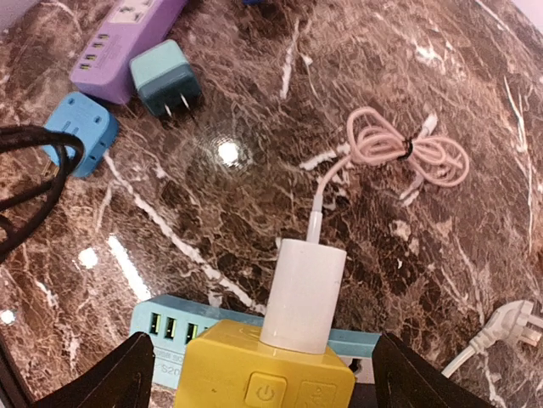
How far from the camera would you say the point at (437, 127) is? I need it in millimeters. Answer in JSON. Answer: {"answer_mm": 192}
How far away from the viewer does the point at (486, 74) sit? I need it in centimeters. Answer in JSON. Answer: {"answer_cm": 20.1}
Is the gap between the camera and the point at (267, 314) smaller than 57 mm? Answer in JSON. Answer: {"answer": false}
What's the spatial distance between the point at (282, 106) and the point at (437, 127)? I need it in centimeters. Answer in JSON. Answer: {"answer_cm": 12.2}
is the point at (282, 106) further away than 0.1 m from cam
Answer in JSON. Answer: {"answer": true}
